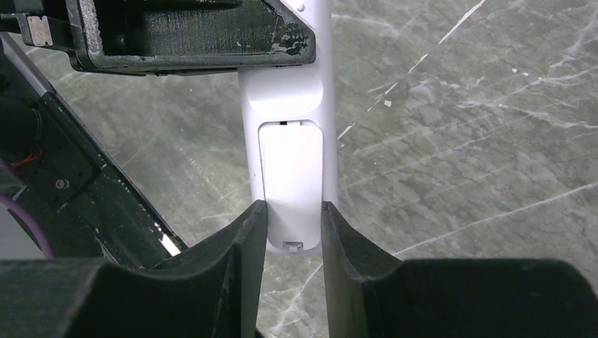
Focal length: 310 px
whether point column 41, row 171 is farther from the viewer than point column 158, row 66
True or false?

True.

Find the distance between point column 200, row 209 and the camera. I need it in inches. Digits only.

12.8

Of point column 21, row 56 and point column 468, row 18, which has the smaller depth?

point column 468, row 18

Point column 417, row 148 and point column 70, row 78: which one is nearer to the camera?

point column 417, row 148

